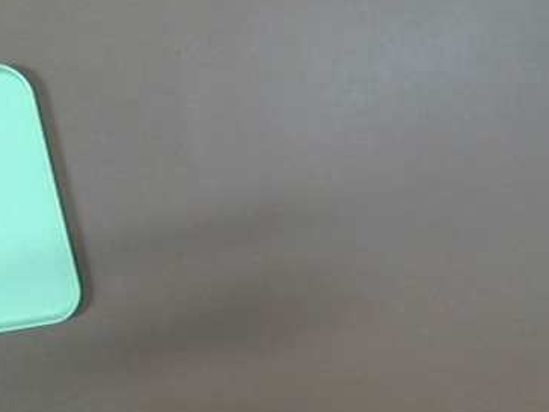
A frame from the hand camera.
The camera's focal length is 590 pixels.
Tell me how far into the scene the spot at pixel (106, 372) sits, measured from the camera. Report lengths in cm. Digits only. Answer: 63.0
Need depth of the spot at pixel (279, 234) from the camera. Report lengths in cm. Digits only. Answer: 59.7
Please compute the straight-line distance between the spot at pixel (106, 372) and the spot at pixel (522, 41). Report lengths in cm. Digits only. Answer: 54.4
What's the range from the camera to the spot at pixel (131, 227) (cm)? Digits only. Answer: 60.7
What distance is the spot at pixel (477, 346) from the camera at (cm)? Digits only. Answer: 59.8
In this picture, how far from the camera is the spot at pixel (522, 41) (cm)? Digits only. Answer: 55.5
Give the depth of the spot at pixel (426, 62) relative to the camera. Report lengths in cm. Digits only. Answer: 56.4
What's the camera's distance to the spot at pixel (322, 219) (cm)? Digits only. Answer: 59.2
